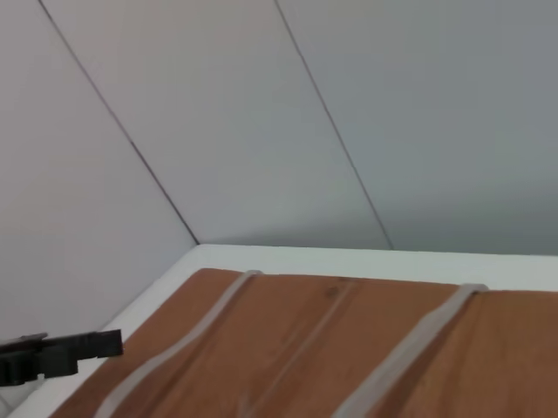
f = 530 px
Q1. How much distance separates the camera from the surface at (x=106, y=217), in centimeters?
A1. 95.1 cm

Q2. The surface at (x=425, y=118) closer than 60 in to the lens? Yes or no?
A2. Yes

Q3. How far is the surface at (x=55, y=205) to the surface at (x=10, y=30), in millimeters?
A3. 287 mm

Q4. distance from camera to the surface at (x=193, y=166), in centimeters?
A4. 91.0 cm

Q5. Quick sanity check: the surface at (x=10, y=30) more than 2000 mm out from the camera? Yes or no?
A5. No

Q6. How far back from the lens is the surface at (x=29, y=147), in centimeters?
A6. 86.9 cm

